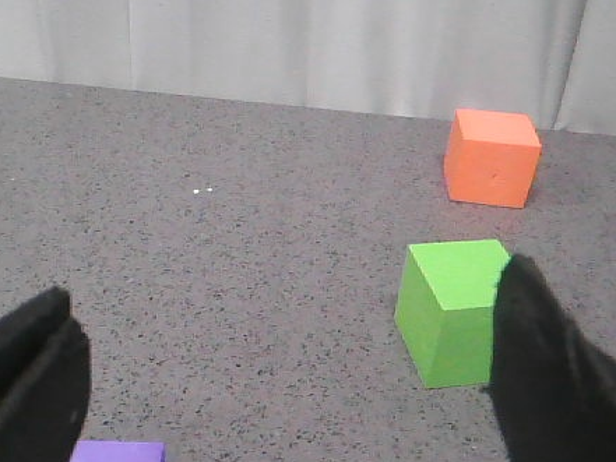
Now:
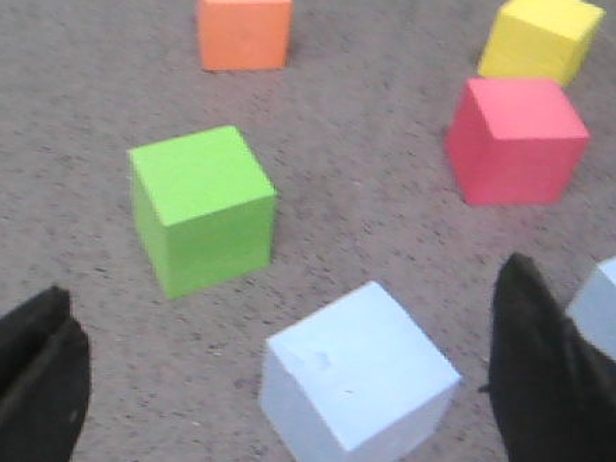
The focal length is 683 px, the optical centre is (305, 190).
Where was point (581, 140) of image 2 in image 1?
out of view
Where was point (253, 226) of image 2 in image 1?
hidden
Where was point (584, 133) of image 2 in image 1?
out of view
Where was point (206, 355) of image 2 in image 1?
[462, 444]
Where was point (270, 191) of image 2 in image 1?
hidden
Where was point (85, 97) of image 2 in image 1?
[349, 206]
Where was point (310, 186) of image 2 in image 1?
hidden
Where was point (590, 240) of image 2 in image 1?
out of view
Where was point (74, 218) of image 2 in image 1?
[342, 302]
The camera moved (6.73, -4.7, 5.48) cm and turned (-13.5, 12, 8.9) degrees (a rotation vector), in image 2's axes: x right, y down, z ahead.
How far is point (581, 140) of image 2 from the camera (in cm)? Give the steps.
Same point in image 1: out of view, so can't triangulate
Depth by eye ~ 41.3 cm
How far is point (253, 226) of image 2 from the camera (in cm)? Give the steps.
Same point in image 1: hidden, so can't triangulate
Depth by eye ~ 36.2 cm
